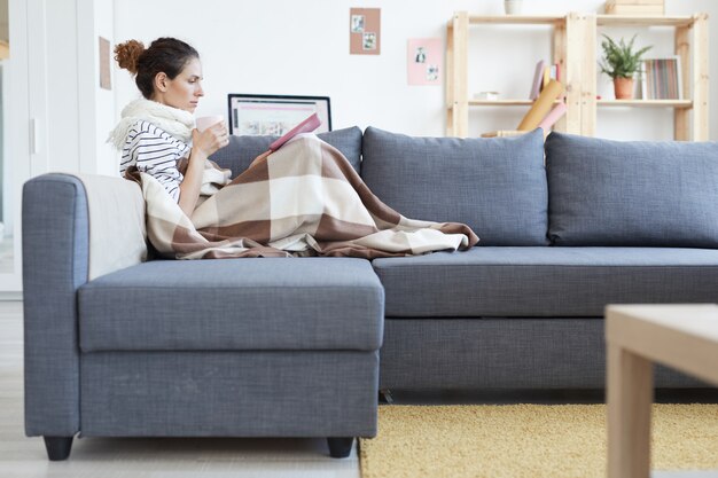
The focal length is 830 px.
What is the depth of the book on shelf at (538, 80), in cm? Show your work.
Edges: (543, 59), (534, 100)
Physical size ≈ 22.3 cm
Apparent size = √((543 - 534)² + (100 - 59)²) = 42 px
Depth = focal length · physical size / apparent size = 830 · 22.3 / 42 = 440.7 cm
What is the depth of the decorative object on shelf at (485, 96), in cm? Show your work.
Edges: (473, 96), (499, 95)
Physical size ≈ 13.6 cm
Apparent size = √((499 - 473)² + (96 - 95)²) = 26 px
Depth = focal length · physical size / apparent size = 830 · 13.6 / 26 = 434.2 cm
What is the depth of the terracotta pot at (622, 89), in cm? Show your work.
Edges: (623, 77), (623, 100)
Physical size ≈ 12.4 cm
Apparent size = 100 - 77 = 23 px
Depth = focal length · physical size / apparent size = 830 · 12.4 / 23 = 447.5 cm
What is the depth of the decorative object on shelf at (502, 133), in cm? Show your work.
Edges: (481, 134), (526, 132)
Physical size ≈ 24.1 cm
Apparent size = √((526 - 481)² + (134 - 132)²) = 45 px
Depth = focal length · physical size / apparent size = 830 · 24.1 / 45 = 444.5 cm
